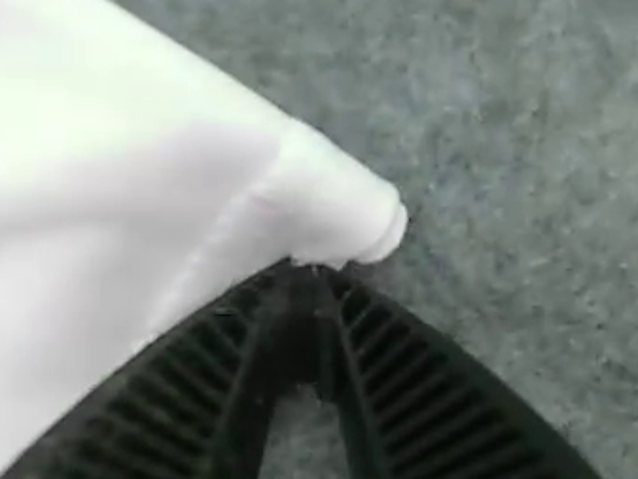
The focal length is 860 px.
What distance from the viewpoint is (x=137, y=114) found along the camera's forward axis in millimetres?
110

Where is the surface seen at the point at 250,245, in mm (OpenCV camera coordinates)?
(-9, 1, 119)

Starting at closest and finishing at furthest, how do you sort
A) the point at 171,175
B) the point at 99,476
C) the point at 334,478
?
the point at 99,476, the point at 171,175, the point at 334,478

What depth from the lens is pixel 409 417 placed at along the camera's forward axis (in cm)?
10.0

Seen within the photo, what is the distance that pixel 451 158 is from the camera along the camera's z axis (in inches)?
4.74

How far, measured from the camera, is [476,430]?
0.097 metres

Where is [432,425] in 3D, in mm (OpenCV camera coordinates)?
(13, 21, 98)

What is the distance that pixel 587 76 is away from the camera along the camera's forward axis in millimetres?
119

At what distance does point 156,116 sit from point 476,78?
0.044 metres

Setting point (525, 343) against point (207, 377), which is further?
point (525, 343)

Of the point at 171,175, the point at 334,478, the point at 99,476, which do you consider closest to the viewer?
the point at 99,476

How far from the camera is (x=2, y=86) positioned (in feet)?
0.362

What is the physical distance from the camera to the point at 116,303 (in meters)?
0.121

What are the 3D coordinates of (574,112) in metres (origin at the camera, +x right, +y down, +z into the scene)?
(0.036, -0.018, 0.120)

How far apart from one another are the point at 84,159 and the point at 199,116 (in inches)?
0.63

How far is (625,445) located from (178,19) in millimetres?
93

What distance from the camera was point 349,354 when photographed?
10.9 cm

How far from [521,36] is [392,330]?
0.044m

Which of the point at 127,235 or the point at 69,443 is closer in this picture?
the point at 69,443

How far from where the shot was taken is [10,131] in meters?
0.111

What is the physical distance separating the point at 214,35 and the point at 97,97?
17 mm

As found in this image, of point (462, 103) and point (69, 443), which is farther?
point (462, 103)
